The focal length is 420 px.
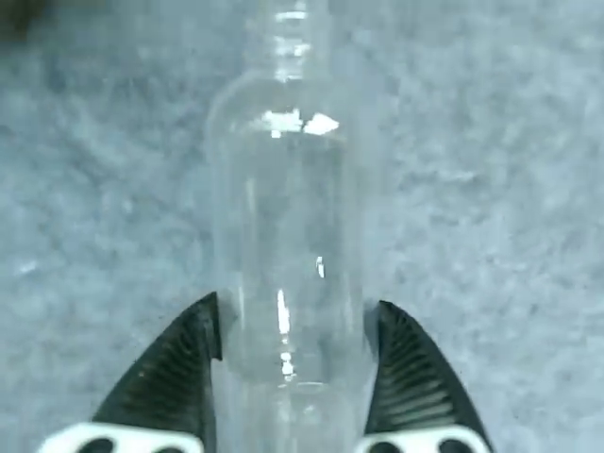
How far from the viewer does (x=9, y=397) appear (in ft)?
0.577

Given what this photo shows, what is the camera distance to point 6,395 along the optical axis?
0.576ft

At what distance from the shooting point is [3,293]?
16.5cm

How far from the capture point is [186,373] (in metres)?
0.097
